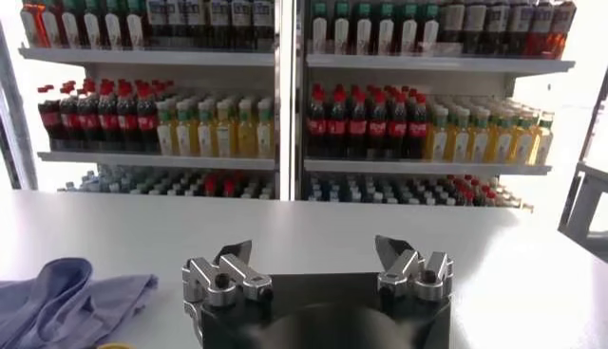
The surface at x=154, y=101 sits 111.9 centimeters from the camera.
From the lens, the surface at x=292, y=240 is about 47.9 centimeters away.
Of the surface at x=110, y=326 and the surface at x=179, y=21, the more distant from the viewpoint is the surface at x=179, y=21.
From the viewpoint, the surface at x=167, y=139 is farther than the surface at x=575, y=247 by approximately 64.2 centimeters.
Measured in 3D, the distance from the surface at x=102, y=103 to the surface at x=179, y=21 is 39.6 centimeters.
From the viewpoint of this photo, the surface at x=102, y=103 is 109.5 centimeters away.
